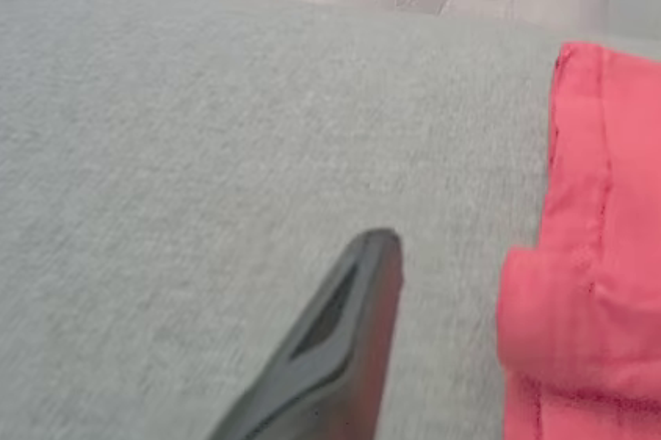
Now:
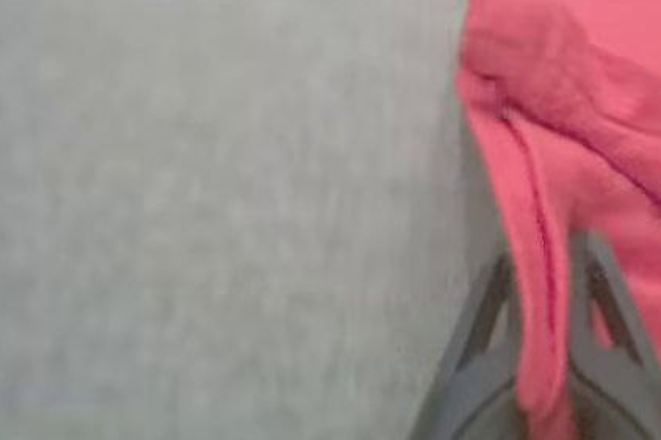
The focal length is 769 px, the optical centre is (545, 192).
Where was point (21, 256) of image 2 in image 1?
[216, 398]
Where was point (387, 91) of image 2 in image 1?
[486, 232]
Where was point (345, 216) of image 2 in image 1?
[462, 348]
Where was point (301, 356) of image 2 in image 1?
out of view
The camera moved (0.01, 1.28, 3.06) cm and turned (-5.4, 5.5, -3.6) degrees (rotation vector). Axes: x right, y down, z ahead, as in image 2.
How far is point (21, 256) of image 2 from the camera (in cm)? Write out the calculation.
In image 1: (216, 398)
Lens distortion: too large to triangulate
Depth ≈ 12.2 cm
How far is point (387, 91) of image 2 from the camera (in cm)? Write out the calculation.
In image 1: (486, 232)
Lens distortion: small
Corrected for the turn = (486, 232) rotated by (5.4, -5.5, 3.6) degrees = (411, 153)
Disparity in y = 153 − 91 = 62 px
Pixels from centre = 153 − 192 = -39 px
Depth = (focal length × move down − pixels from centre × move ahead) / disparity = (769 × 1.28 − (-39) × 3.06) / 62 = (984.32 − (-119.34)) / 62 = 1103.66 / 62 = 17.8 cm
